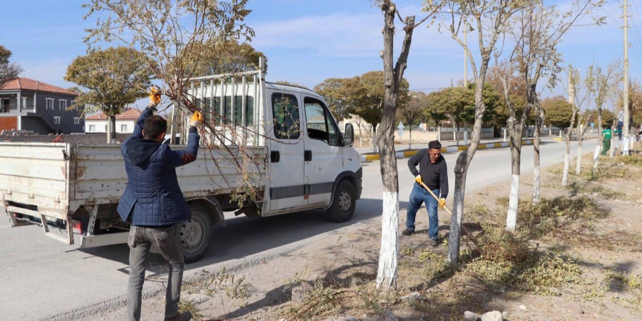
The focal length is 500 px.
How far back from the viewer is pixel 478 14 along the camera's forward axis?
659cm

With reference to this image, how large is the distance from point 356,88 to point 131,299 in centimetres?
2203

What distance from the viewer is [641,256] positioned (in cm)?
639

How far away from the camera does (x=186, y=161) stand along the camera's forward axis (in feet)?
12.9

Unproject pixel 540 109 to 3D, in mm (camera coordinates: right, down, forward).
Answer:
(5186, -1215, 11805)

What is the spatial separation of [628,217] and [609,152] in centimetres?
2139

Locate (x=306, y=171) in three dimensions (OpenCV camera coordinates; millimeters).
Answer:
(-217, 171, 7578)

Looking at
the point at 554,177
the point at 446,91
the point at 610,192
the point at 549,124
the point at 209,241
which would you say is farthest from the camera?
the point at 549,124

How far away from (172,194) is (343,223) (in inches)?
194

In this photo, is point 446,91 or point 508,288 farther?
point 446,91

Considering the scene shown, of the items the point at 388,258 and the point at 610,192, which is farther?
the point at 610,192

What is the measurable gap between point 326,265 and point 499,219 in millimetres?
4155

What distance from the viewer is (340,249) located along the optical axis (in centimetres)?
654

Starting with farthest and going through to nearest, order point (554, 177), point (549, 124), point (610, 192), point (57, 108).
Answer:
point (549, 124) > point (57, 108) > point (554, 177) > point (610, 192)

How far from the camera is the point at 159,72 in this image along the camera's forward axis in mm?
4836

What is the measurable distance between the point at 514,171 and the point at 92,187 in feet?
19.0

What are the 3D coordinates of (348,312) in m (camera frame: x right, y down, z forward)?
(0.23, 1.29, 4.26)

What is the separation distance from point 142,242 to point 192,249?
2.21 metres

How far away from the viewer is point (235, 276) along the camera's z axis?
5.68 metres

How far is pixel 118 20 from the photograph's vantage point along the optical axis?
485 centimetres

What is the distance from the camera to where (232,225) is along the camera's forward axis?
27.2ft

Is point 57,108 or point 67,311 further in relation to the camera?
point 57,108

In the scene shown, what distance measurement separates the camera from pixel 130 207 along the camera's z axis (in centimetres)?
386
